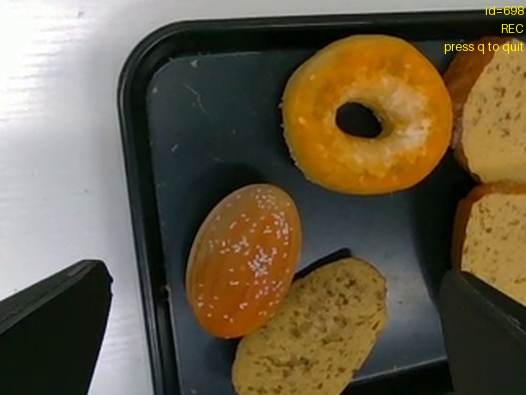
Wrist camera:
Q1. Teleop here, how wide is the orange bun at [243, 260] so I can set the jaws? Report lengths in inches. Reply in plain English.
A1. About 2.1 inches.

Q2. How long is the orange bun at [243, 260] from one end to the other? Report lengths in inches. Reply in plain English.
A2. 3.3 inches or so.

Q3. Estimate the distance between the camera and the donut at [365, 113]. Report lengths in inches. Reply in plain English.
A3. The camera is 13.9 inches from the donut at [365, 113].

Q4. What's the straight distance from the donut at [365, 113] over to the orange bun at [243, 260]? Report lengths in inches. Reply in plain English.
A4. Around 4.5 inches.

